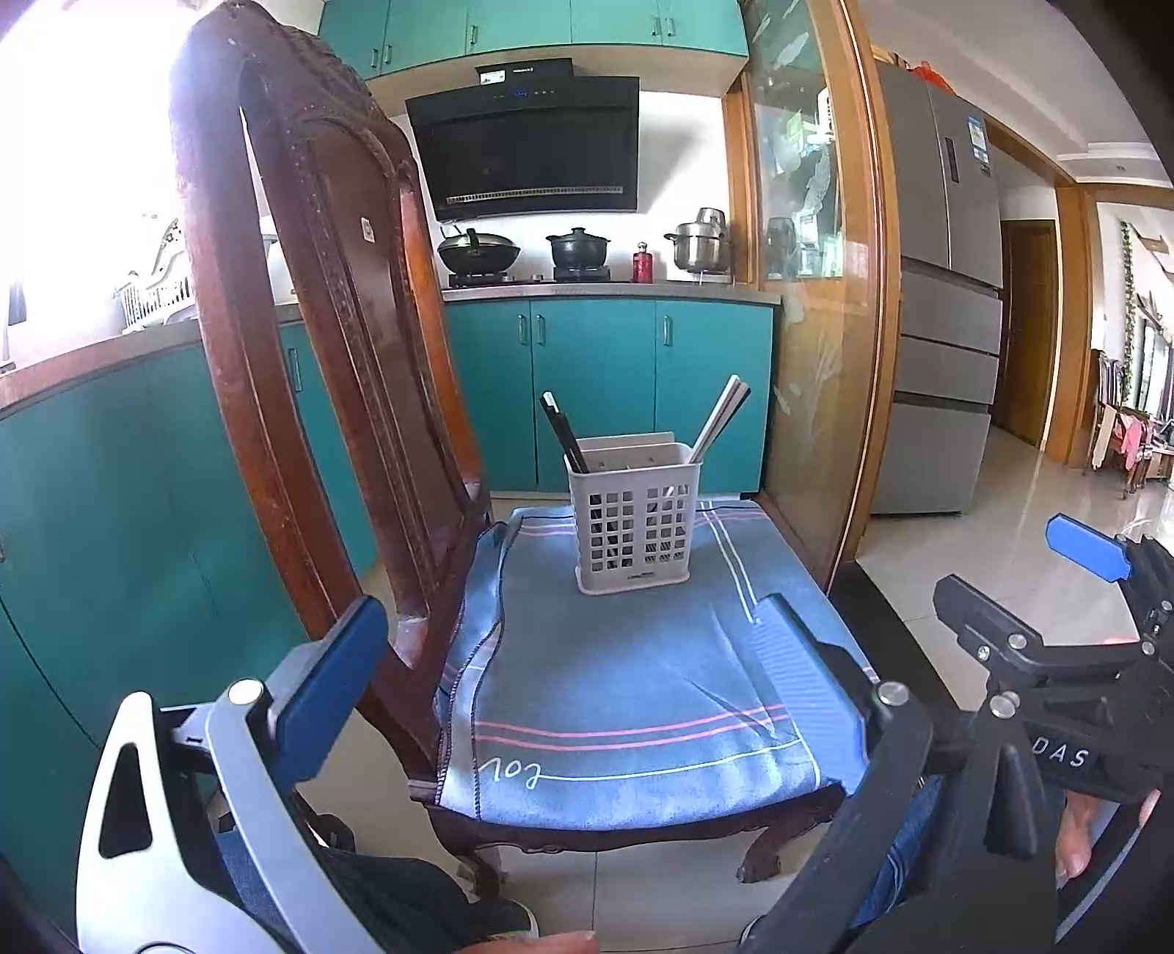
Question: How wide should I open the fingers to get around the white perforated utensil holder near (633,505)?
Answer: 13.4 cm

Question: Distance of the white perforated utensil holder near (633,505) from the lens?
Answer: 47.3 cm from the camera.

